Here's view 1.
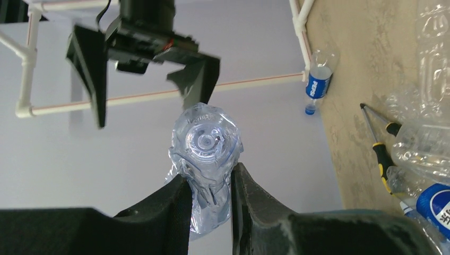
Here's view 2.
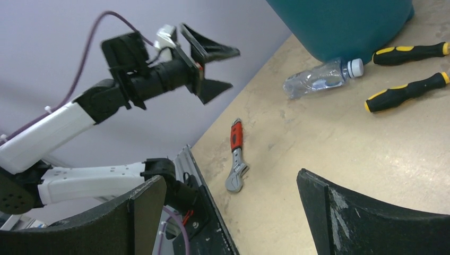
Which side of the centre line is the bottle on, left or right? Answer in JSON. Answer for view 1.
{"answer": "right"}
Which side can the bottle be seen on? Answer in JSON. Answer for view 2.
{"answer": "right"}
